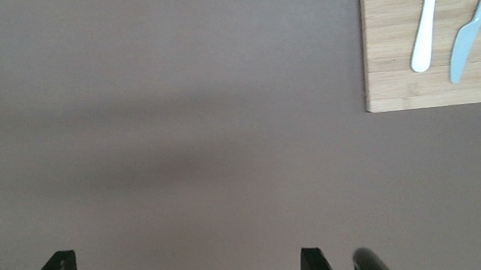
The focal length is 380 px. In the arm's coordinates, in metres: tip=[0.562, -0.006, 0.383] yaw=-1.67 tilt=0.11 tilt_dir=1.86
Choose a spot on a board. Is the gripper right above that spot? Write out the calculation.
Board: pixel (388, 27)
Spot straight below the gripper: (231, 115)
Error right in the image ~ 0.206 m
Error up in the image ~ 0.119 m
Image right, in the arm's axes = (cos(yaw), sin(yaw)) = (cos(-1.67), sin(-1.67)) = (-0.099, -0.995)
Image up, in the arm's axes = (-sin(yaw), cos(yaw)) = (0.995, -0.099)
Move = error right * image right + error up * image up = 0.206 * (-0.099, -0.995) + 0.119 * (0.995, -0.099) = (0.098, -0.217) m
Goal = tip + move = (0.562, -0.006) + (0.098, -0.217) = (0.660, -0.223) m
Length of the move = sqrt(0.098**2 + (-0.217)**2) = 0.238 m
Lined up (within 0.02 m)? 0.238 >= 0.02, so no
